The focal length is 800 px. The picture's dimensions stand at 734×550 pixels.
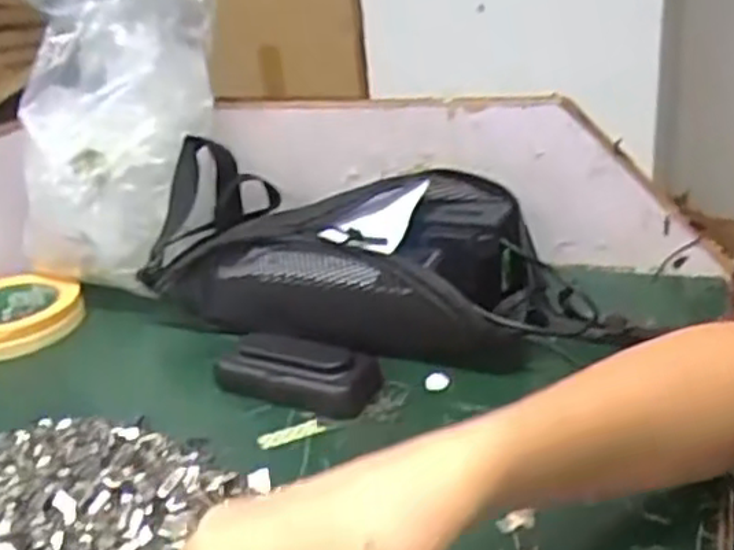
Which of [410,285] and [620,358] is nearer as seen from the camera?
[620,358]

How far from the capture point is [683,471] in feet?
1.119

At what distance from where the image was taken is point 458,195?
1.878ft

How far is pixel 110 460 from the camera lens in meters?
0.434

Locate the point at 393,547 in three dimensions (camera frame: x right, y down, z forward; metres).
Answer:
(0.008, 0.087, 0.255)

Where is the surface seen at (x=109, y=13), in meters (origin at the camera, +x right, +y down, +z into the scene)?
(-0.182, -0.185, 0.562)

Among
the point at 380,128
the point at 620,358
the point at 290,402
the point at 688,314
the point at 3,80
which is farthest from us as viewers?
the point at 3,80

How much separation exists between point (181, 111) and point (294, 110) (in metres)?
0.092

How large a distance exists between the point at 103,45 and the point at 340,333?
294 millimetres

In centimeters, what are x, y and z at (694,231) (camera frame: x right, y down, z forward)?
(24.4, -3.3, 59.0)

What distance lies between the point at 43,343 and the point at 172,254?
11.9cm

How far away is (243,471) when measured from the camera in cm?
43.5

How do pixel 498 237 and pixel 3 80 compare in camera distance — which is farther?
pixel 3 80

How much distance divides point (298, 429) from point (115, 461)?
103 mm

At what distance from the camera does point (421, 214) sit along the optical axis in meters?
0.564

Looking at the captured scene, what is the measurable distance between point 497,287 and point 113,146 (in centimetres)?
30.3

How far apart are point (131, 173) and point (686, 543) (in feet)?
1.442

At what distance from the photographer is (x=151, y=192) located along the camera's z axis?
2.012 feet

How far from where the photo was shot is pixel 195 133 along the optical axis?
2.120 ft

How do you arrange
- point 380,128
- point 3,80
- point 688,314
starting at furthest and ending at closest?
point 3,80 → point 380,128 → point 688,314

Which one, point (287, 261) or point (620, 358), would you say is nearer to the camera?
point (620, 358)

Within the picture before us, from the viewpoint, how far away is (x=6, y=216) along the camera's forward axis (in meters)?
0.699

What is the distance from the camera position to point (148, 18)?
1.897ft
